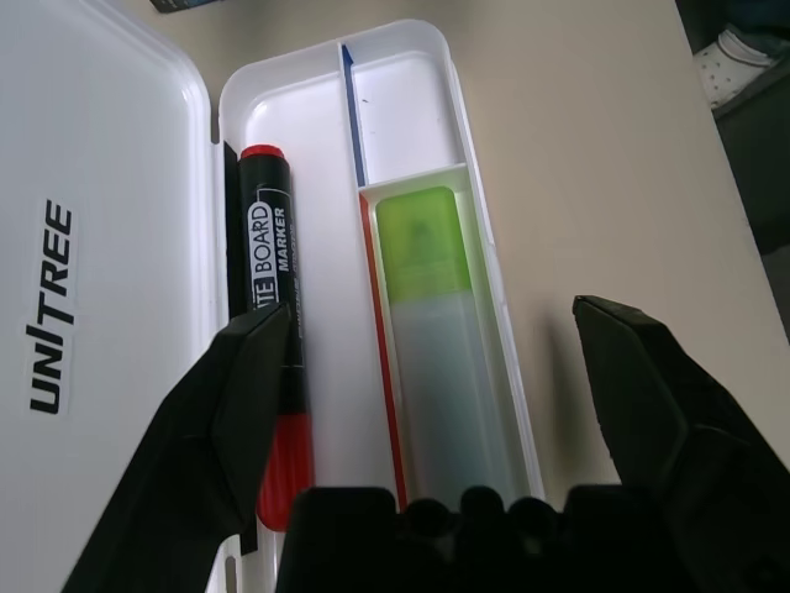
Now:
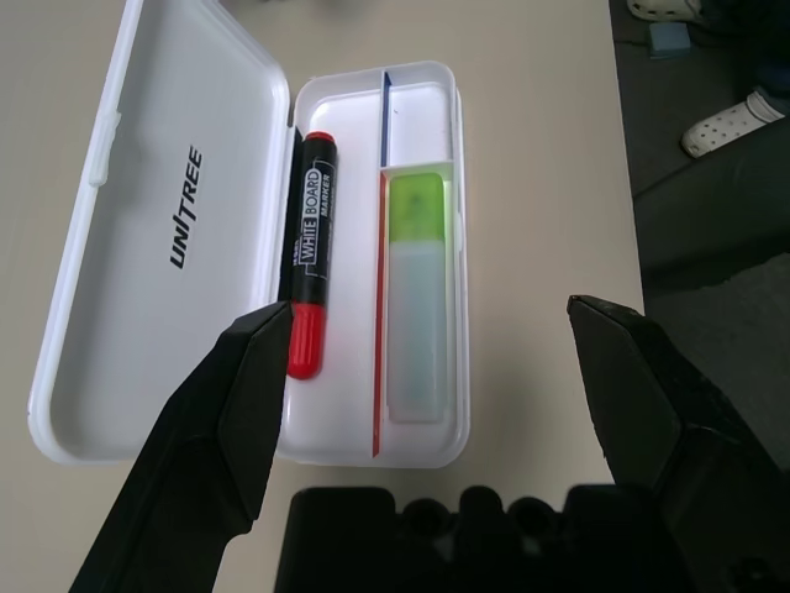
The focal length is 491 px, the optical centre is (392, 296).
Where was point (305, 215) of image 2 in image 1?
[256, 275]
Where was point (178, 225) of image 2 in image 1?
[39, 341]
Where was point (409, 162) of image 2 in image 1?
[399, 175]
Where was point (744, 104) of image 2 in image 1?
[717, 45]
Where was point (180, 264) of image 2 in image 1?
[53, 407]
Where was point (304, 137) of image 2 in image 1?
[238, 156]
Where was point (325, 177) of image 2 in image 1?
[277, 211]
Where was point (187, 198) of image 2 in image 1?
[50, 290]
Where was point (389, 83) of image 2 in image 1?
[350, 61]
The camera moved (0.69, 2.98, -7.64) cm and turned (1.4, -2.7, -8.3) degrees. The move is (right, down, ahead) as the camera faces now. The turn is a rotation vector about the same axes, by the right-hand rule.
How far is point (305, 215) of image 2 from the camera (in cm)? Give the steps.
Match in image 1: (256, 275)
Lens distortion: small
Corrected for the turn = (256, 275) rotated by (-1.4, 2.7, 8.3) degrees = (284, 270)
Parallax in y = 270 - 215 = 55 px
Pixels from centre = 270 - 296 = -26 px
Depth = (focal length × move down - pixels from centre × move ahead) / parallax = (491 × 2.98 - (-26) × (-7.64)) / 55 = (1463.18 - 198.64) / 55 = 1264.54 / 55 = 23.0 cm
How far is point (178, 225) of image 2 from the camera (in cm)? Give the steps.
Match in image 1: (39, 341)
Lens distortion: small
Corrected for the turn = (39, 341) rotated by (-1.4, 2.7, 8.3) degrees = (69, 303)
Parallax in x = 69 - 178 = -109 px
Pixels from centre = 69 - 392 = -323 px
Depth = (focal length × move right - pixels from centre × move ahead) / parallax = (491 × 0.69 - (-323) × (-7.64)) / (-109) = (338.79 - 2467.72) / (-109) = -2128.93 / (-109) = 19.5 cm
